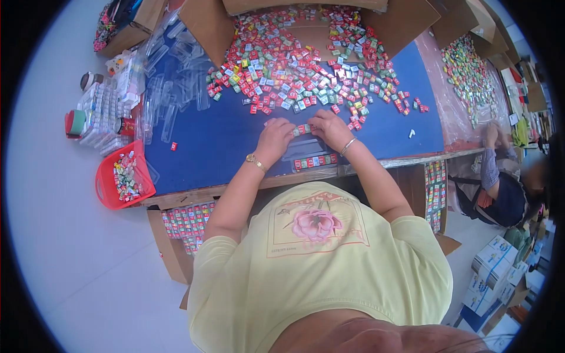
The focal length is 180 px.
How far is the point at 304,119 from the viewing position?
50.2cm

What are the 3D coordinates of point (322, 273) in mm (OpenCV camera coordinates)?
(46, 113, 194)

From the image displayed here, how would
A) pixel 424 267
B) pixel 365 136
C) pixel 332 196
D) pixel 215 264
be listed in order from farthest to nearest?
pixel 365 136 → pixel 332 196 → pixel 215 264 → pixel 424 267

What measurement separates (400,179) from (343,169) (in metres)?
0.316

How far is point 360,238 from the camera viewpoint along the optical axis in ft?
0.750

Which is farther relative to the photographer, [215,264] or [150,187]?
[150,187]

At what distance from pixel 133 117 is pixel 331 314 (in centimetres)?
85.6

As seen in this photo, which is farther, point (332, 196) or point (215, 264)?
point (332, 196)

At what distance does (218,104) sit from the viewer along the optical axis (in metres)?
0.502

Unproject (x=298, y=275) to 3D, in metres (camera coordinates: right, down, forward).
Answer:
(0.018, 0.117, 0.198)

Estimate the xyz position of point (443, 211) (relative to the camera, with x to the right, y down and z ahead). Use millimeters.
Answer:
(813, 167, 647)

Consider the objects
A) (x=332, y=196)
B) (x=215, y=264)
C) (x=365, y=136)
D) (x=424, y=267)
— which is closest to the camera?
(x=424, y=267)

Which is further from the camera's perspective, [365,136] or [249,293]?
[365,136]

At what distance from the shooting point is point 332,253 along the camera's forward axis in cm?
21.8

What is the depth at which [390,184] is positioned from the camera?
37.2 cm

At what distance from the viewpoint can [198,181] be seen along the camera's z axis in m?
0.537

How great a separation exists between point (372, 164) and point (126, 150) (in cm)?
84.5

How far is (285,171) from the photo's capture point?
525mm

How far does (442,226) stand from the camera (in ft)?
2.130

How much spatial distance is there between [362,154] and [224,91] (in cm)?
43.3

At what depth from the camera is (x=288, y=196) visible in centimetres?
41.2

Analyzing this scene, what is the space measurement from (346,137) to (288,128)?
5.90 inches

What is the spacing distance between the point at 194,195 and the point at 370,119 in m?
0.587
